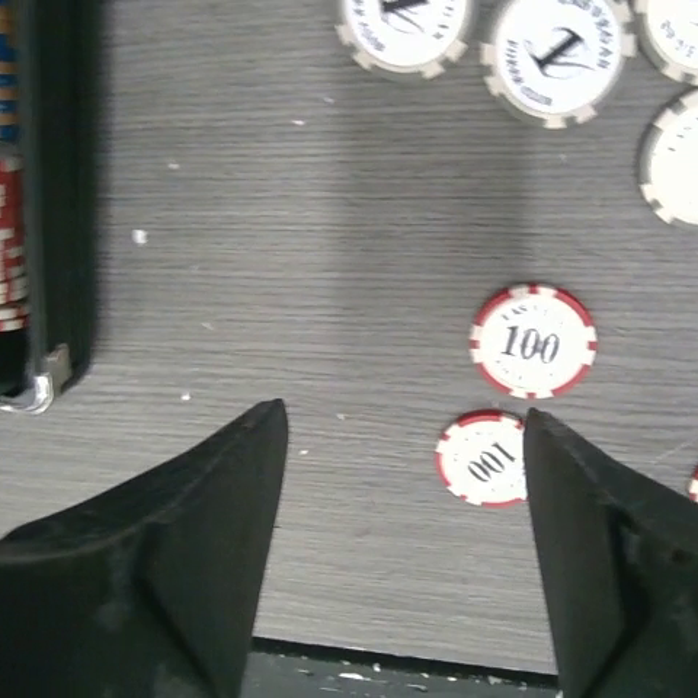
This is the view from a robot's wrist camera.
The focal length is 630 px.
### How much do the fingers need to go left or right to get in line with the white chip at pixel (480, 466)?
About 27 mm right, I think.

### Does the case at pixel (9, 370) appear on the left or right relative to the tool tip?
Left, as far as I can tell.

### Does the TCP fall short of the white chip at pixel (480, 466) after 70 mm along its heading?
No.

### What's the distance from my viewpoint to the case at pixel (9, 370)?
Approximately 207 mm.

